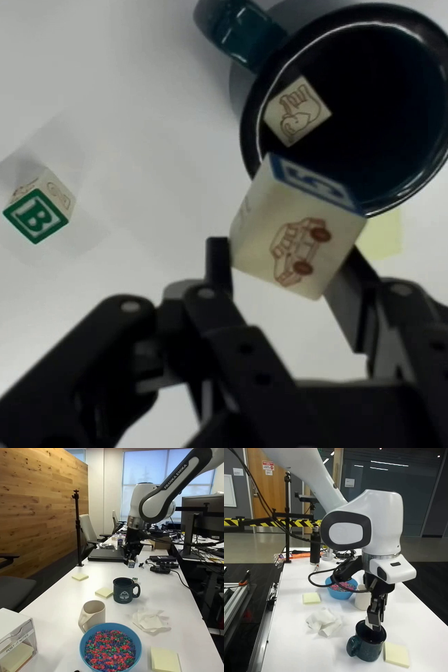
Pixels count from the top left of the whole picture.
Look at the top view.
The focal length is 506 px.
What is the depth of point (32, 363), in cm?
41.8
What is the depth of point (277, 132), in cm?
27.3
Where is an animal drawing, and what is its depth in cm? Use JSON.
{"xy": [297, 111], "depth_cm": 27.4}
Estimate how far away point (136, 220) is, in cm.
35.9
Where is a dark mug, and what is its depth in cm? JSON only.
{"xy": [399, 97], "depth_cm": 27.4}
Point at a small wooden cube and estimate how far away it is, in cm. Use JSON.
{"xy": [295, 234], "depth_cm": 15.0}
